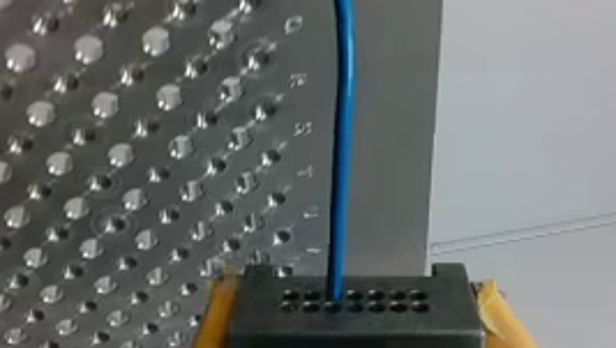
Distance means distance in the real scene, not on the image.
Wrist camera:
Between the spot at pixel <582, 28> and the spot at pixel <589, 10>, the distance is 2.8 centimeters.
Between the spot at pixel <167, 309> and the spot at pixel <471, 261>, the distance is 98.0 centimeters.
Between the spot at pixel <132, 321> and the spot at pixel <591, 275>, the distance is 103.3 centimeters.
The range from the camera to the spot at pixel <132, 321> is 29.2 centimeters.
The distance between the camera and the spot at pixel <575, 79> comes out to 107.7 centimeters.
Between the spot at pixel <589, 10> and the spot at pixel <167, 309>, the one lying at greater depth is the spot at pixel <589, 10>.
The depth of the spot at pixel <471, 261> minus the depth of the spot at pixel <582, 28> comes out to 18.2 centimeters.
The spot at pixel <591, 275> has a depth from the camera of 115.5 centimeters.
